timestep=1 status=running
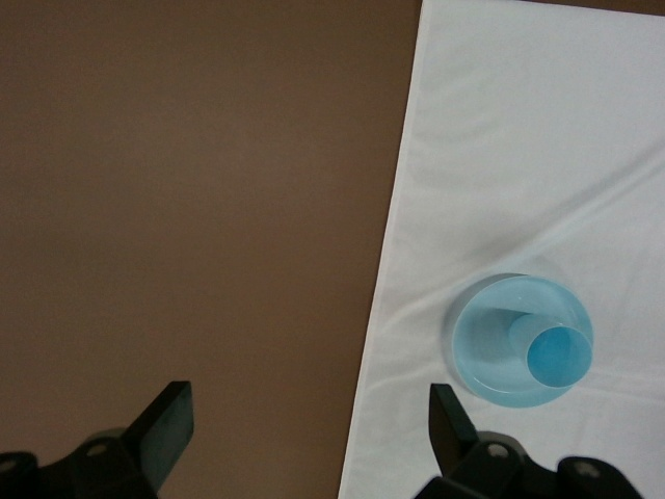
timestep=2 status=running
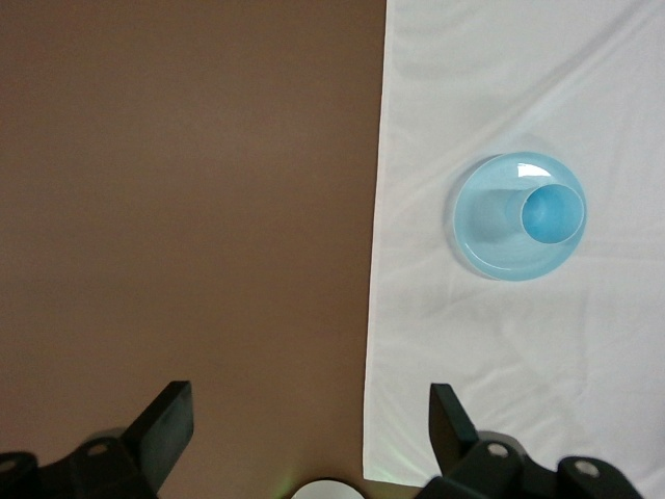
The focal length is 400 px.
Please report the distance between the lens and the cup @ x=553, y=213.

20.8 inches

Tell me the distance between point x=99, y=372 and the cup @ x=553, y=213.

29.4 inches

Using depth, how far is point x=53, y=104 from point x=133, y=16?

7.1 inches

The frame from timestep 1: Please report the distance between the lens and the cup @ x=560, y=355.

18.6 inches

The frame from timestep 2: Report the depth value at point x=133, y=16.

22.5 inches

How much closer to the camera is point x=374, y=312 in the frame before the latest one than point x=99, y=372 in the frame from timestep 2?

4.8 inches

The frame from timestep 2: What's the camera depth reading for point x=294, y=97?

22.7 inches

